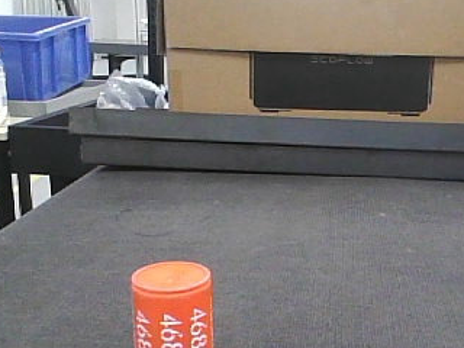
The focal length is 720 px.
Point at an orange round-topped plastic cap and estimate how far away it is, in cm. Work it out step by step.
Location: (168, 276)
Edge pixels: (132, 277), (210, 277)
Span in the image = 210 - 132 = 78 px
Actual span ≈ 4.5 cm
Depth = focal length · actual span / span in the image = 720 · 4.5 / 78 = 41.5 cm
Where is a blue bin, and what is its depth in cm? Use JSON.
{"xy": [42, 50], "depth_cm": 159.3}
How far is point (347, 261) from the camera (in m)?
0.66
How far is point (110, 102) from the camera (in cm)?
150.7
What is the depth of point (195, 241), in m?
0.71
